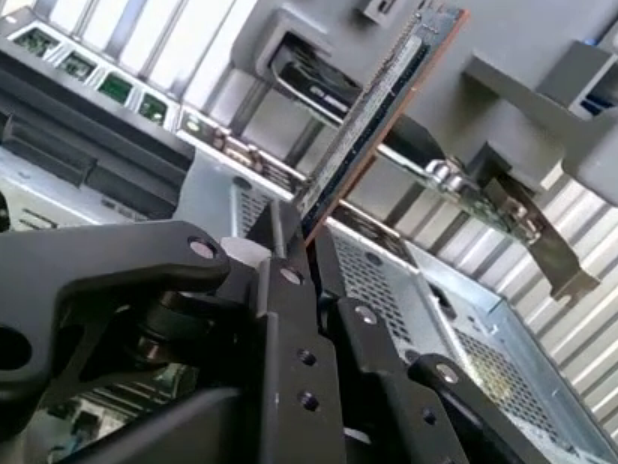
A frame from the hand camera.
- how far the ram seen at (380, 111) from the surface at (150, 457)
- 9.4 cm
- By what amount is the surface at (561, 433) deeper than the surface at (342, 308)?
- 19.2 cm
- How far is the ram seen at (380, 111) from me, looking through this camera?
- 13.7 cm
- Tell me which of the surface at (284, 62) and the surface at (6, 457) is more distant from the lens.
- the surface at (284, 62)
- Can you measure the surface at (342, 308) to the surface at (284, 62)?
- 17.0 cm
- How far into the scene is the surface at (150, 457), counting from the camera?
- 6.7 cm
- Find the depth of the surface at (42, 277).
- 7.7 cm
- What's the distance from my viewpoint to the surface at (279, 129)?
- 35.0 cm
